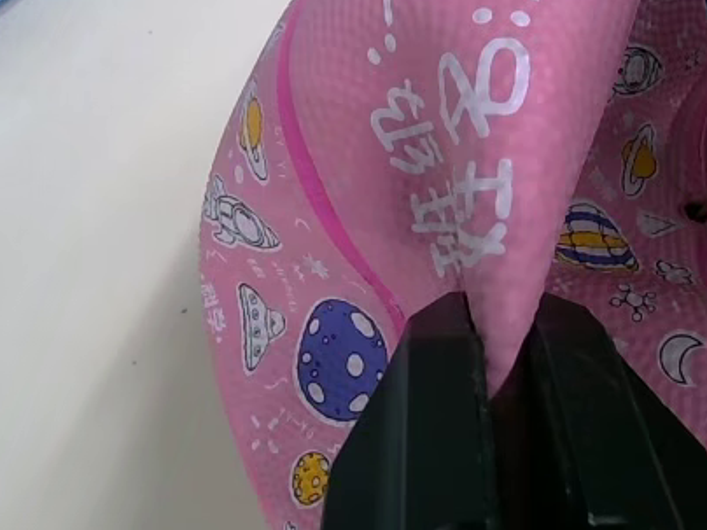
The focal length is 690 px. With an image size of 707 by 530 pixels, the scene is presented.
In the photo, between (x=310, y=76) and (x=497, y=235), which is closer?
(x=497, y=235)

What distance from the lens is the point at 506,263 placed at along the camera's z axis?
0.075 m

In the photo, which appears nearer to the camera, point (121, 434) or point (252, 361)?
point (252, 361)

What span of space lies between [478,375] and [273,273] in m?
0.081

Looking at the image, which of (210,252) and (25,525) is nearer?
(210,252)

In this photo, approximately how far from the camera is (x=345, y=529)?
6.2cm

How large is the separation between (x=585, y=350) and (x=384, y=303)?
56mm

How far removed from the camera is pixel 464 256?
80 millimetres

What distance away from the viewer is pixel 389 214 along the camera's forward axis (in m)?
0.112

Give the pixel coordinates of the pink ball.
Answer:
(443, 158)

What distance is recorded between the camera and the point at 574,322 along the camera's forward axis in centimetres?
7.6

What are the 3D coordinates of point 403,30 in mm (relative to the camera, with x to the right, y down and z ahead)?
(7, -32, 94)

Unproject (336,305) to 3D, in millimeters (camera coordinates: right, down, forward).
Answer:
(-3, 8, 133)

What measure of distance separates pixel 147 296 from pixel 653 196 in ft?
0.664

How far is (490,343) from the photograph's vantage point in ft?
0.248

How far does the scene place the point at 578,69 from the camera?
7.7 cm

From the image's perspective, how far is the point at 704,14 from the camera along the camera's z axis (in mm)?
130

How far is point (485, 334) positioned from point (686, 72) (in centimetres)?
9.8
